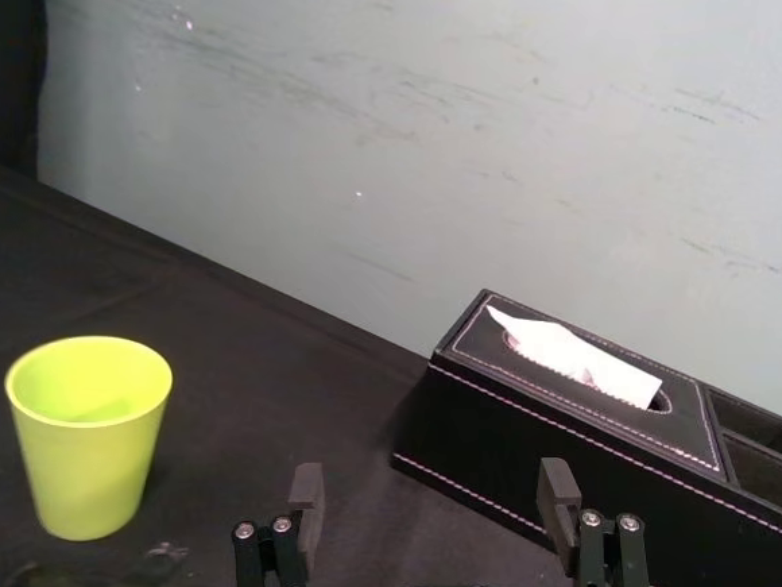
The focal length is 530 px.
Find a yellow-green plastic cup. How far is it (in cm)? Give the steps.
Pixel: (88, 397)
Edges: (78, 338), (124, 524)
Size in pixels = √((124 - 78)² + (524 - 338)²) = 192 px
Actual size ≈ 9.4 cm
Depth = focal length · actual size / size in pixels = 530 · 9.4 / 192 = 25.9 cm
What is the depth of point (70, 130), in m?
0.900
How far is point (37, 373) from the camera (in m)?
0.237
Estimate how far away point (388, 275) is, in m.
0.765
